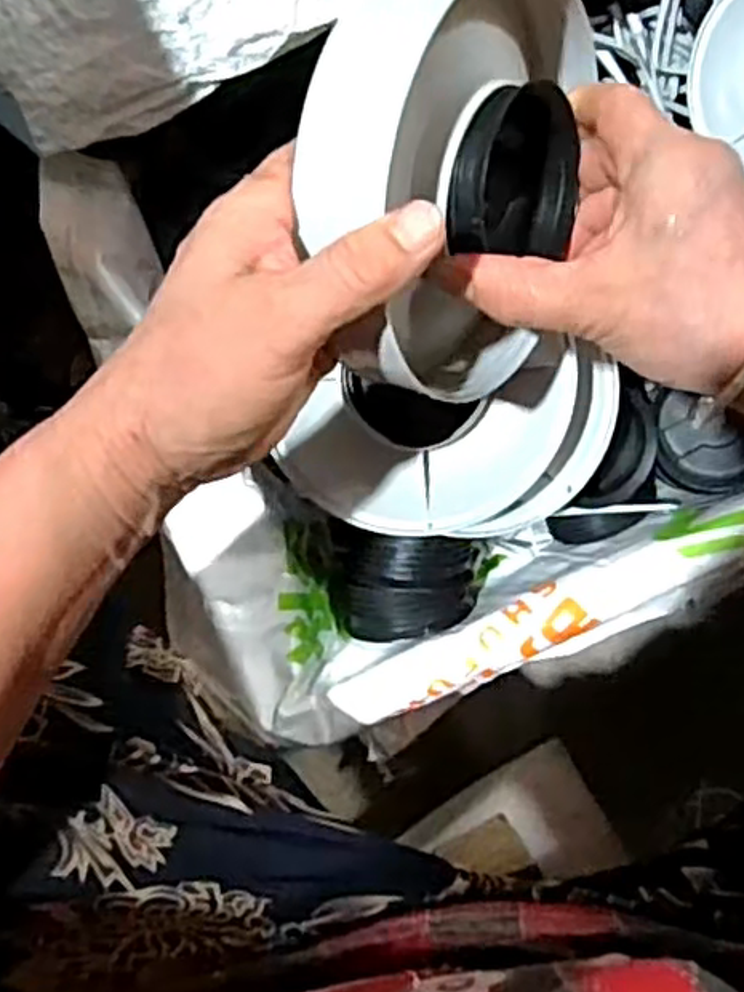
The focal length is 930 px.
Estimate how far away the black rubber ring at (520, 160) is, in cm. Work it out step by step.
Edge pixels: (514, 85), (514, 257)
Physical size ≈ 6.2 cm
Size in pixels = 257 - 85 = 172 px
Depth = focal length * physical size / size in pixels = 930 * 6.2 / 172 = 33.5 cm
